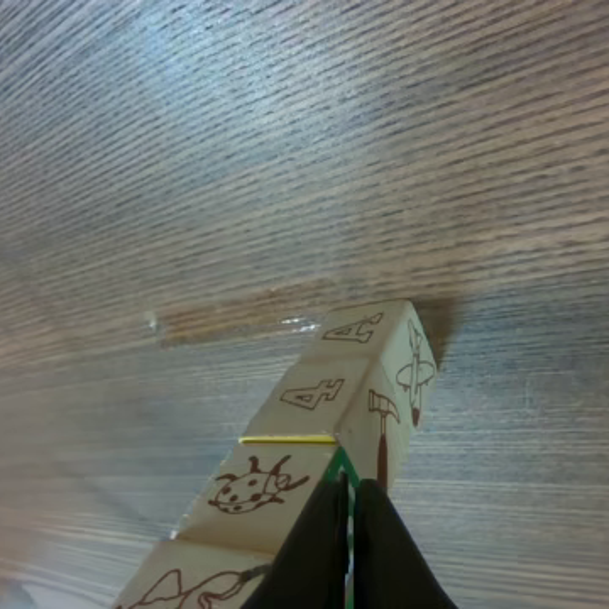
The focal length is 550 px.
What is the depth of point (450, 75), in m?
0.130
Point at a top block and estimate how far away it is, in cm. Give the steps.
Pixel: (367, 330)
Edge pixels: (327, 316), (436, 377)
Apparent size = sqrt((436 - 327)^2 + (377 - 316)^2) = 125 px
Physical size: about 4.0 cm
Depth = focal length * physical size / apparent size = 550 * 4.0 / 125 = 17.6 cm
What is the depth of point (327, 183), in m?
0.159
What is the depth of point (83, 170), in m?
0.191
